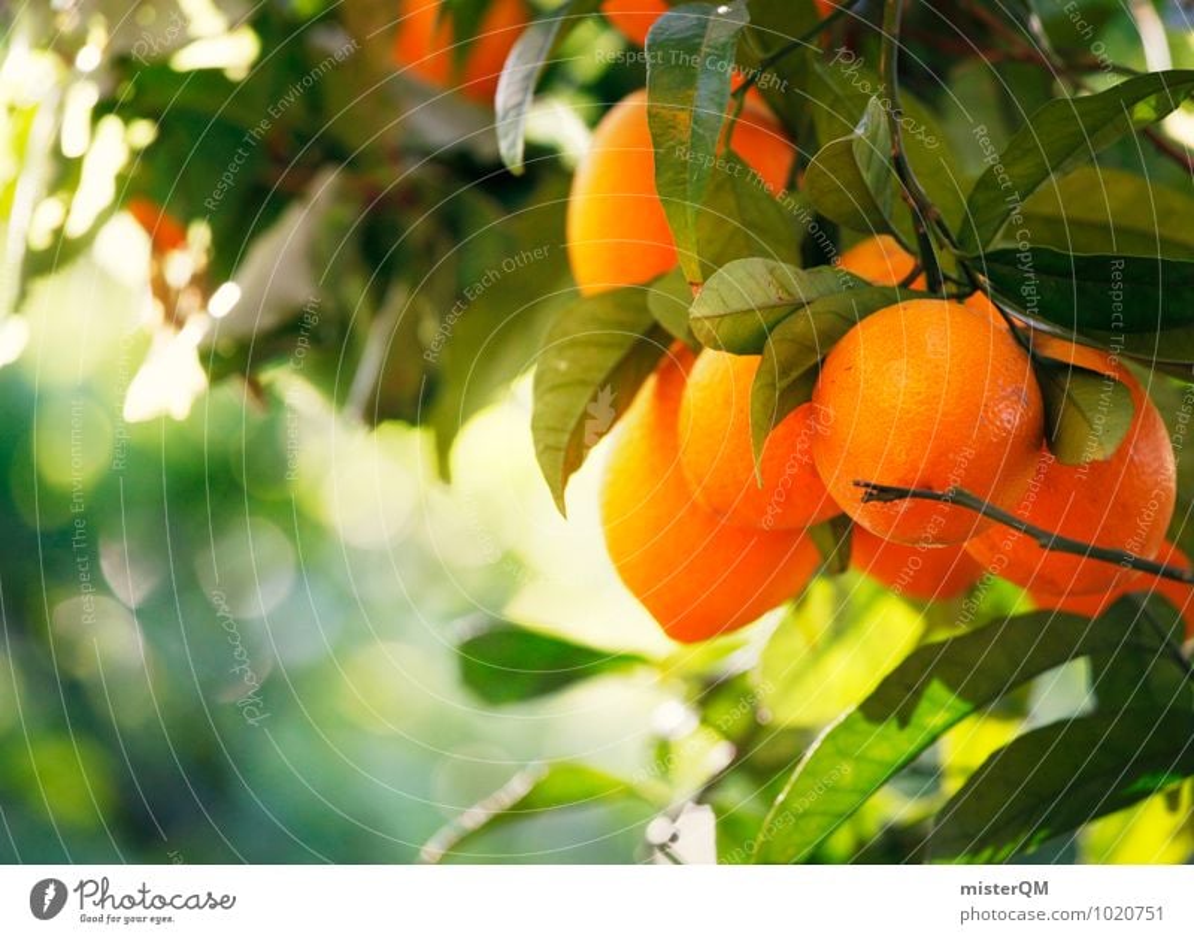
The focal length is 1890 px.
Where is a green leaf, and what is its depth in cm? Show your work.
Location: (920, 717)
Edges: (755, 852), (1111, 616)
Size in pixels = sqrt((1111 - 755)^2 + (852 - 616)^2) = 427 px
Physical size ≈ 13.4 cm
Distance from the camera = focal length * physical size / size in pixels = 1890 * 13.4 / 427 = 59.3 cm
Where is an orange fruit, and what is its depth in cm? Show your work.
Location: (685, 532)
Edges: (623, 418), (742, 625)
Size in pixels = sqrt((742 - 623)^2 + (625 - 418)^2) = 239 px
Physical size ≈ 6.9 cm
Distance from the camera = focal length * physical size / size in pixels = 1890 * 6.9 / 239 = 54.6 cm
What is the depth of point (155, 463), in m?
0.68
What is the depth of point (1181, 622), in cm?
63.6
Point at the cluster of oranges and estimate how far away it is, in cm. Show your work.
Location: (849, 433)
Edges: (581, 290), (1190, 590)
Size in pixels = sqrt((1190 - 581)^2 + (590 - 290)^2) = 679 px
Physical size ≈ 18.8 cm
Distance from the camera = focal length * physical size / size in pixels = 1890 * 18.8 / 679 = 52.3 cm
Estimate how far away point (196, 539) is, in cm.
69.4
